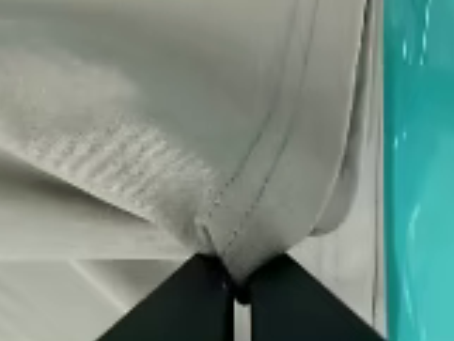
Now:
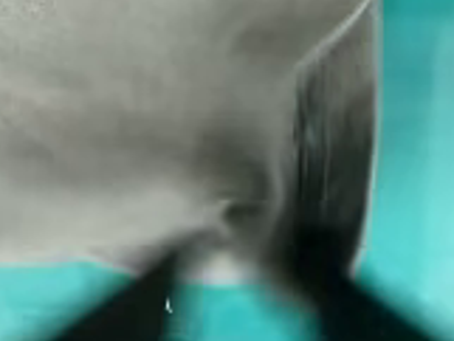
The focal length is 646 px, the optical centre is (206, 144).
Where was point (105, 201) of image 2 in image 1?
out of view
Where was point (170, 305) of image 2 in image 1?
on the gripper
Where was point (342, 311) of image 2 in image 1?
on the gripper
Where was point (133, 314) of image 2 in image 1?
on the gripper
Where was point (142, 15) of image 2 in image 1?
out of view
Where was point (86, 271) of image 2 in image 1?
out of view
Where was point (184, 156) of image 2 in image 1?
out of view
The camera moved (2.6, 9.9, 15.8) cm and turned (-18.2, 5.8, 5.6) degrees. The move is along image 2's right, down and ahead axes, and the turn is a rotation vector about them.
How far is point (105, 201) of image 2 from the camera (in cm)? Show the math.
Match in image 1: out of view, so can't triangulate
Estimated depth ≈ 20.5 cm
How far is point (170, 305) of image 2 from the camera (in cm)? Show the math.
Match in image 1: it moves with the camera, so can't triangulate
Estimated depth ≈ 12.2 cm
